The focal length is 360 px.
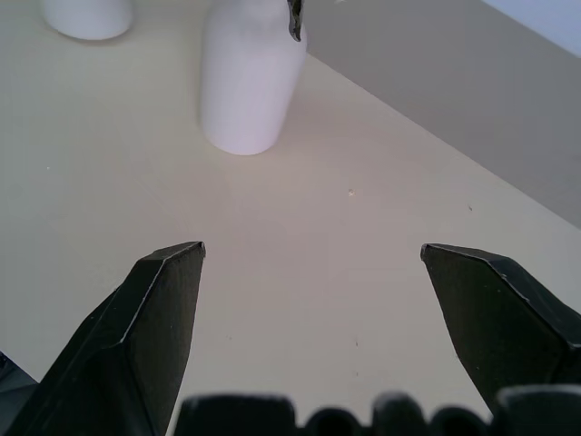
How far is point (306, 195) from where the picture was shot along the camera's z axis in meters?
0.331

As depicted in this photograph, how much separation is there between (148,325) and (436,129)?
471 mm

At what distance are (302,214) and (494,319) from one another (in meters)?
0.249

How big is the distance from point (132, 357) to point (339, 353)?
22.6 cm

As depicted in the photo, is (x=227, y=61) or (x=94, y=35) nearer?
(x=227, y=61)

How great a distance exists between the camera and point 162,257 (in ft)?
0.262

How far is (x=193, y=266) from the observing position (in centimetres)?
9.6

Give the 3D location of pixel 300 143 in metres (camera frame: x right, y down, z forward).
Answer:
(0.014, -0.074, 0.361)

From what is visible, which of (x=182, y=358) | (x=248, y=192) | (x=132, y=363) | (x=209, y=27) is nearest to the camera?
(x=132, y=363)

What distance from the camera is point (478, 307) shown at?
77 millimetres

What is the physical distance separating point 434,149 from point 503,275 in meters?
0.385

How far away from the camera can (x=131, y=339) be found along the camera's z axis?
0.060 m

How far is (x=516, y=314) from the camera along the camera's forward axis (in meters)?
0.067

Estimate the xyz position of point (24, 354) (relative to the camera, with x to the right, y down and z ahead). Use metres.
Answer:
(-0.154, 0.081, 0.209)

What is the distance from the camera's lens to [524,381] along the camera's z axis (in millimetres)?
66

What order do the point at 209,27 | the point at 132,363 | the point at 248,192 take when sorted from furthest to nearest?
the point at 248,192, the point at 209,27, the point at 132,363

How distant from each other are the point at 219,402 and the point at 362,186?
0.322m

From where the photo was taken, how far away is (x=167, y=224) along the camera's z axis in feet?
0.910

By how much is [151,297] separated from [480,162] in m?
0.486

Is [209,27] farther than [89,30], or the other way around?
[89,30]

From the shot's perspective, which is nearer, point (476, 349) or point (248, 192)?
point (476, 349)

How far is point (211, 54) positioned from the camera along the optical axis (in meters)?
0.261

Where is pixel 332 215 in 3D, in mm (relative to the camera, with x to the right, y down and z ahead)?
(43, -2, 328)
